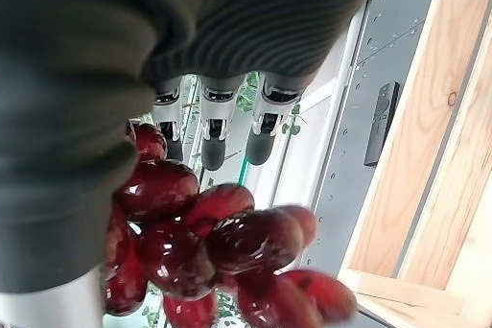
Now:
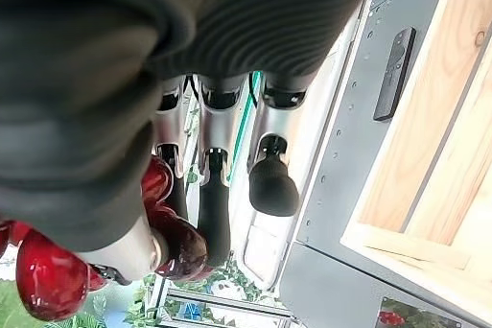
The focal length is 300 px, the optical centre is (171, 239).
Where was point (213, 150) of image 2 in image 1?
moved
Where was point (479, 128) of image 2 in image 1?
[459, 179]
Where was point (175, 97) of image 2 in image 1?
on the gripper
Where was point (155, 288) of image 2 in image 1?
[159, 327]
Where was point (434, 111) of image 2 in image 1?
[414, 165]
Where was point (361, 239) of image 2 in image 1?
[353, 284]
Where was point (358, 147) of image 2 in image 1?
[351, 190]
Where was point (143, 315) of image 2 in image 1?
out of view
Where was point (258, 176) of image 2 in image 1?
moved
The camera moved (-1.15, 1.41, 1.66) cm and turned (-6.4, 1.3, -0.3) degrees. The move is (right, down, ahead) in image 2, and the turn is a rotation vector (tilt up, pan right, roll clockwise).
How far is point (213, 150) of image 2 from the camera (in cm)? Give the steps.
Match in image 1: it moved, so can't triangulate
Depth by eye ≈ 16.0 cm
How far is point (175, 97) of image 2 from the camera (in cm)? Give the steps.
Match in image 1: it moves with the camera, so can't triangulate
Depth by eye ≈ 13.4 cm
